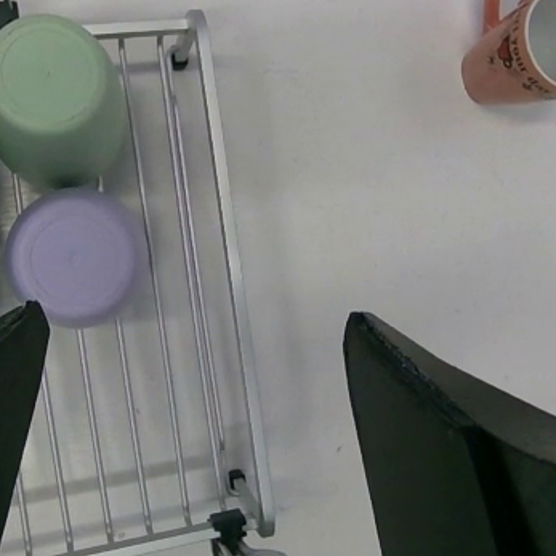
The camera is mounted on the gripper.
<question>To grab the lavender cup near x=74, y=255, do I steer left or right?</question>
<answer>left</answer>
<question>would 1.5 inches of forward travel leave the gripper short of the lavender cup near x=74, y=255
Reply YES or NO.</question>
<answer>YES.</answer>
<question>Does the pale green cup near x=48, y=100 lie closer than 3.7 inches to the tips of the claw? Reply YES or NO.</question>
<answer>NO.</answer>
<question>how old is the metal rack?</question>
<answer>Can't tell the rack's age from a photo.</answer>
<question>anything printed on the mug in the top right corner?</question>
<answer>Yes, it has dark lettering and a small printed design on its side.</answer>
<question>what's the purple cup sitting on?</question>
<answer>It's sitting on the wire rack, next to the green cup.</answer>
